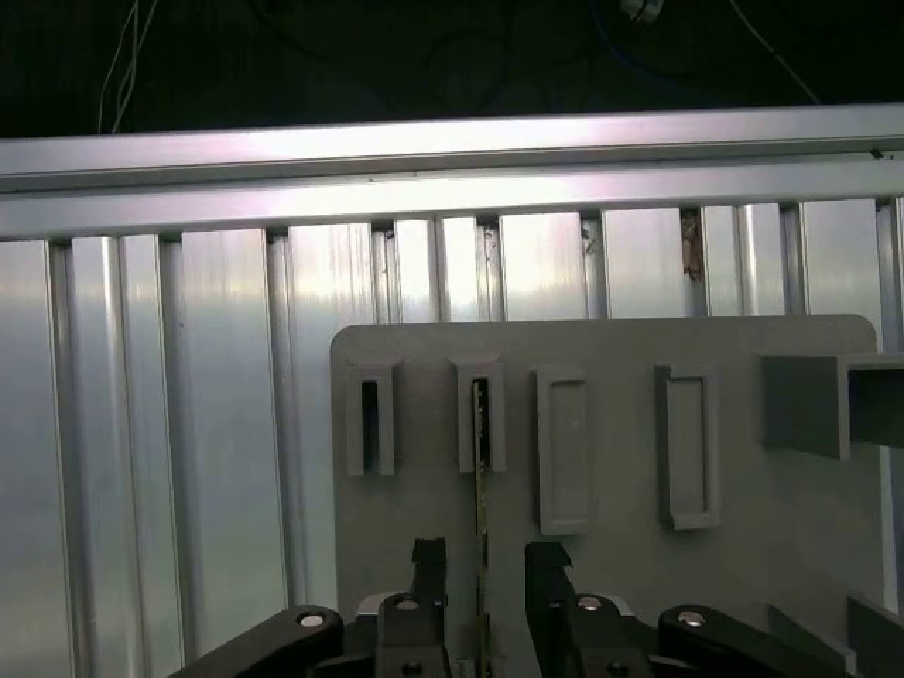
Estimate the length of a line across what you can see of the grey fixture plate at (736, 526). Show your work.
Actual span ≈ 20.6 cm
Opposite edges: (336, 504), (878, 489)
Span in pixels = √((878 − 336)² + (504 − 489)²) = 542 px
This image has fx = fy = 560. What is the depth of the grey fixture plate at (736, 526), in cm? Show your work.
Depth = focal length × actual span / span in pixels = 560 × 20.6 / 542 = 21.3 cm
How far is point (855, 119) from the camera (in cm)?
21.8
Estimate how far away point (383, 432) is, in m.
0.18
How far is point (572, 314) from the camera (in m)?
0.21
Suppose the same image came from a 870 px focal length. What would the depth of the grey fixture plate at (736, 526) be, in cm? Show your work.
Depth = focal length × actual span / span in pixels = 870 × 20.6 / 542 = 33.1 cm
